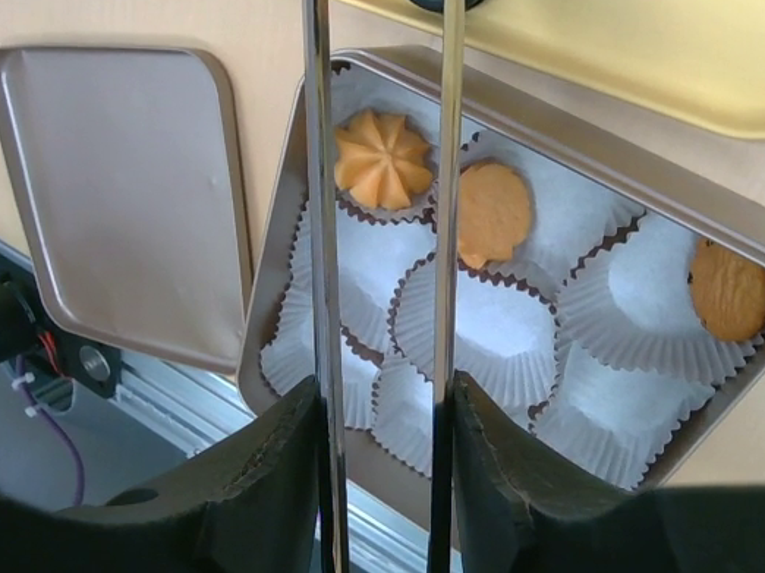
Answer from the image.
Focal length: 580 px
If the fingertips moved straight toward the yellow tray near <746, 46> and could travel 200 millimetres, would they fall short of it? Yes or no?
No
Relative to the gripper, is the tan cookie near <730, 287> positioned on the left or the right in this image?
Right
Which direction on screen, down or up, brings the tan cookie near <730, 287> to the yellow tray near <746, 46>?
Up
